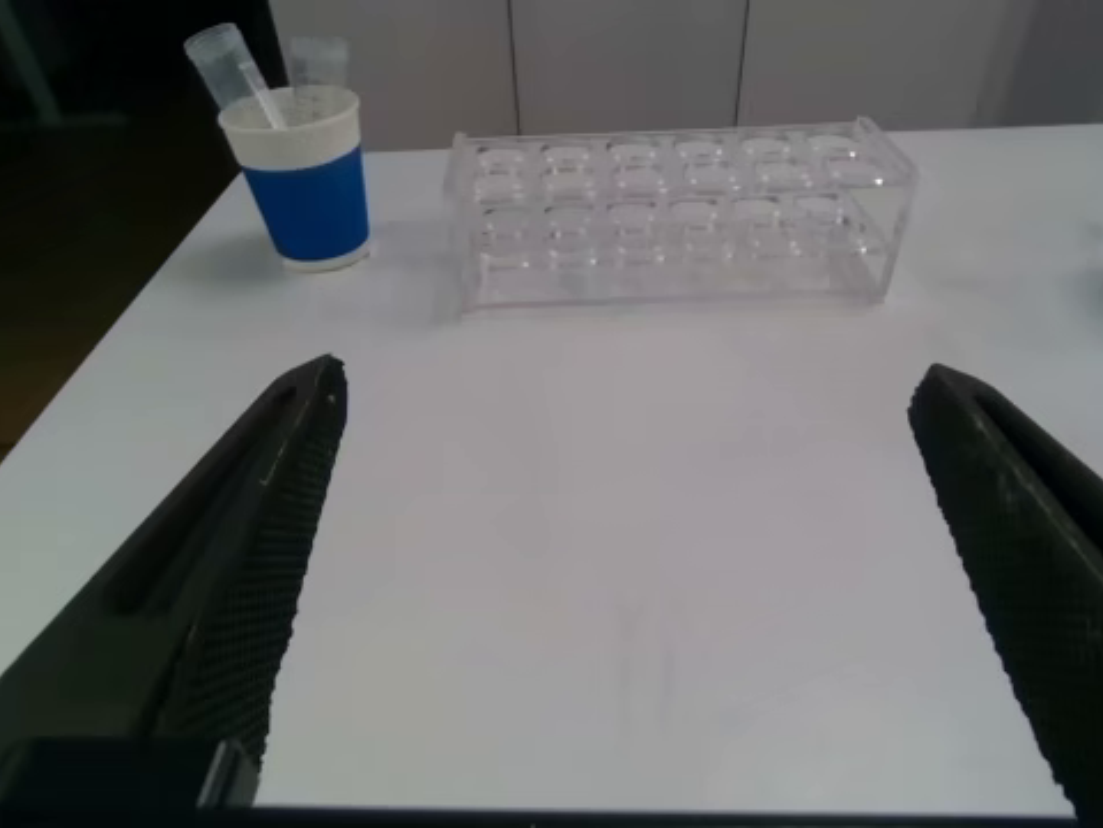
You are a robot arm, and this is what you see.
Need the blue-banded white cup near (299, 159)'s length. Give it in centimetres. Number only. 10.5
distance from camera to the blue-banded white cup near (299, 159), in centimetres? Number only. 40.6
Can I get the width of the blue-banded white cup near (299, 159), in centimetres? Number only. 6.3
